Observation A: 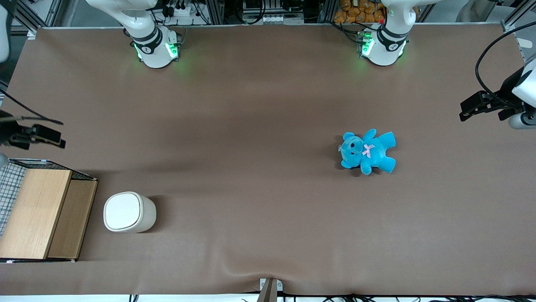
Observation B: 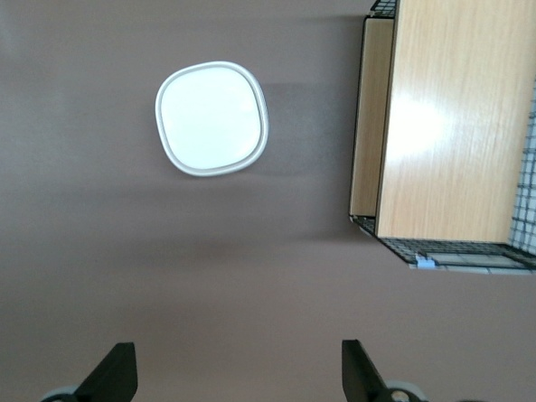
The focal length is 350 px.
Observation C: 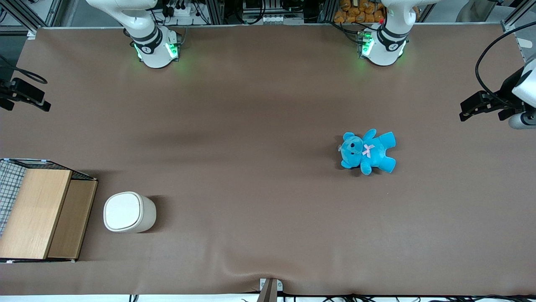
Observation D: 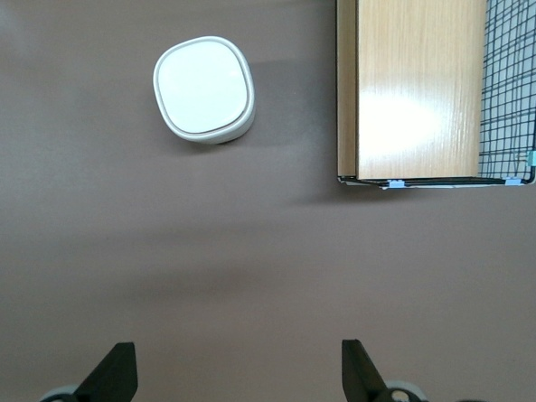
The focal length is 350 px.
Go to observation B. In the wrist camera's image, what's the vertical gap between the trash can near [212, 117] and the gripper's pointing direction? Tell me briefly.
13.7 centimeters up.
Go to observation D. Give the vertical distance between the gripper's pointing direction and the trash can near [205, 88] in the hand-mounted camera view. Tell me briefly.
About 18.4 centimeters up.
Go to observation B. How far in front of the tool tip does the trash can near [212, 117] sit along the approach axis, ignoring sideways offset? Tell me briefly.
Around 27.4 centimeters to go.
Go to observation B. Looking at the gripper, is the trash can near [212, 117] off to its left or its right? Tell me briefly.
Looks like left.
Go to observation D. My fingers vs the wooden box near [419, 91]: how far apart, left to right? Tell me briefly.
Around 20.1 centimeters right.
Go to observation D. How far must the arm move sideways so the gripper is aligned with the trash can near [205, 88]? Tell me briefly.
I'd say 7.2 centimeters left.
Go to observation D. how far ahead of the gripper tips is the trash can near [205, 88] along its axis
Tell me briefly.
Something like 33.5 centimeters.
